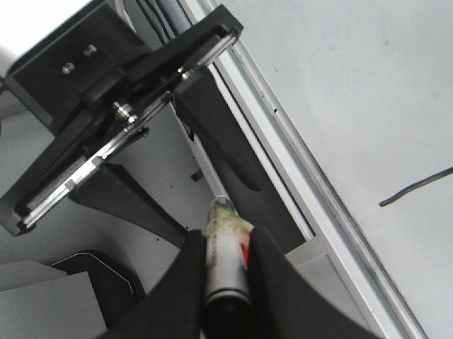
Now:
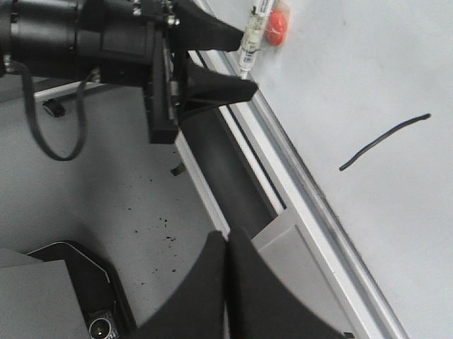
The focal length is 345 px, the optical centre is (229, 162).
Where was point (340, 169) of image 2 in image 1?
[380, 205]
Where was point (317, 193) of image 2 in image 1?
[352, 225]
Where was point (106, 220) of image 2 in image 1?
[128, 228]
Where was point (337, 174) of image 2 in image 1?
[376, 208]
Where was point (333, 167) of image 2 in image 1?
[372, 200]
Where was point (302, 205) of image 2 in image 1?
[334, 234]
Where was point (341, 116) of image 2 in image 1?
[382, 147]
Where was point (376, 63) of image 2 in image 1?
[429, 92]
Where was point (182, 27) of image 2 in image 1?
moved
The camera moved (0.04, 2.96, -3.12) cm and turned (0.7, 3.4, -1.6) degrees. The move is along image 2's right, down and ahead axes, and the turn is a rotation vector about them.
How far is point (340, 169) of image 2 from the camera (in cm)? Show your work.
Match in image 1: (380, 205)
Lens distortion: small
Corrected for the turn = (380, 205) rotated by (-0.7, -3.4, 1.6) degrees = (355, 212)
Disparity in y = 212 - 169 = 43 px
Pixels from centre = 212 - 162 = 50 px
Depth = (focal length * move down - pixels from centre * move ahead) / disparity = (345 * 2.96 - 50 * (-3.12)) / 43 = (1021.2 - (-156)) / 43 = 1177.2 / 43 = 27.4 cm
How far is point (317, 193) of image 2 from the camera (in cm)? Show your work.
Match in image 1: (352, 225)
Lens distortion: small
Corrected for the turn = (352, 225) rotated by (-0.7, -3.4, 1.6) degrees = (328, 231)
Disparity in y = 231 - 193 = 38 px
Pixels from centre = 231 - 162 = 69 px
Depth = (focal length * move down - pixels from centre * move ahead) / disparity = (345 * 2.96 - 69 * (-3.12)) / 38 = (1021.2 - (-215.28)) / 38 = 1236.48 / 38 = 32.5 cm
